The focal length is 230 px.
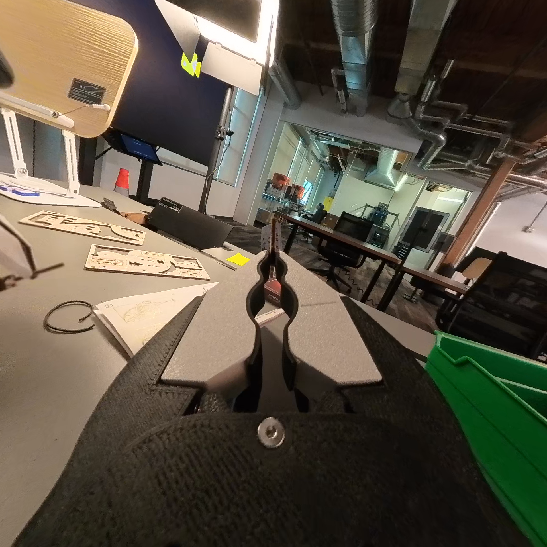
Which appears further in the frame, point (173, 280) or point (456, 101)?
point (456, 101)

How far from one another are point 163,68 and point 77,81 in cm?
147.9

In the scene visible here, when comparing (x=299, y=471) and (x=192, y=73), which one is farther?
(x=192, y=73)

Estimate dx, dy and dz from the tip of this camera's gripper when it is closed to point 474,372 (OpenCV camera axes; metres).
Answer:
(0.139, 0.082, 0.005)

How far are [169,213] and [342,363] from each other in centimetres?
69.6

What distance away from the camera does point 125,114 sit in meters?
1.424

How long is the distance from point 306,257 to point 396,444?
4499 millimetres

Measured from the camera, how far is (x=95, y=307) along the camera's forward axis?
0.234m

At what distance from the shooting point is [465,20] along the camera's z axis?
2656 millimetres

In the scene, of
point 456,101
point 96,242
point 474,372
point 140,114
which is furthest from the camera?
point 456,101

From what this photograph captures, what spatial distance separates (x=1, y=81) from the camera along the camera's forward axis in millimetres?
181

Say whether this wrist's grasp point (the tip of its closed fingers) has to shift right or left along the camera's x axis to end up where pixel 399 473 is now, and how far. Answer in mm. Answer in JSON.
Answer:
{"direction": "right", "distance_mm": 25}

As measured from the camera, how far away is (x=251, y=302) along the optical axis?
9.6cm

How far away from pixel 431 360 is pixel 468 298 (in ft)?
6.058

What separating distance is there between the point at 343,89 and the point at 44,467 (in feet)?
16.251

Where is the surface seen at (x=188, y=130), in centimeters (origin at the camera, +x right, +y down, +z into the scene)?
(-68.5, -115.4, 185.4)

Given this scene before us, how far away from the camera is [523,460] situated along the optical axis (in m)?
0.125

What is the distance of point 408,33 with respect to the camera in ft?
7.829

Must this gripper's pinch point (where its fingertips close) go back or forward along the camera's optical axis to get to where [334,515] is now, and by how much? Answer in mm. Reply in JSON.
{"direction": "back", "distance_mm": 114}

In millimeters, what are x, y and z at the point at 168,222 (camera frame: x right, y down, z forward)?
(-294, -142, 643)

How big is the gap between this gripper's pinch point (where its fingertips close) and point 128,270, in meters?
0.264

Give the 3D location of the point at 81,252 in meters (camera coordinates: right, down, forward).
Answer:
(-0.275, -0.030, 0.329)

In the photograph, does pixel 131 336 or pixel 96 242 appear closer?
pixel 131 336

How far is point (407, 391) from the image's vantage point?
0.202 feet

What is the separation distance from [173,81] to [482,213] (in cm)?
485.8

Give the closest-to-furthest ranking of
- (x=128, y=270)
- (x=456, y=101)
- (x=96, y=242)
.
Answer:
(x=128, y=270), (x=96, y=242), (x=456, y=101)

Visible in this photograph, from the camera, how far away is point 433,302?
14.393ft
